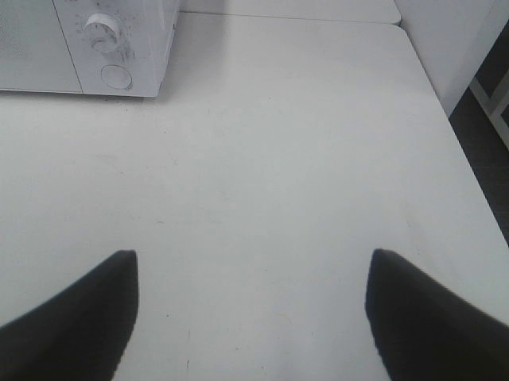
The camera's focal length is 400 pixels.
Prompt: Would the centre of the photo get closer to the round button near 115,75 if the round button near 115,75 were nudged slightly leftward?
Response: no

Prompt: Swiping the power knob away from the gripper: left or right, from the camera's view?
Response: left

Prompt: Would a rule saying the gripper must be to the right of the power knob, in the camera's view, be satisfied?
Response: yes

